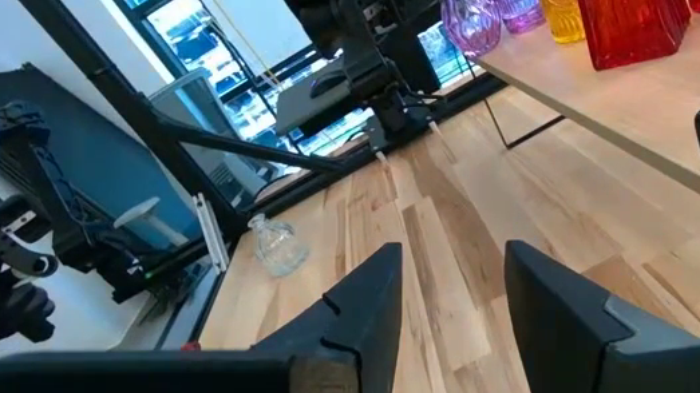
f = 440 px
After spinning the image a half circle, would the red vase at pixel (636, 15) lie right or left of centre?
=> left
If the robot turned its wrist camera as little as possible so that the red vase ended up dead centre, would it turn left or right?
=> right
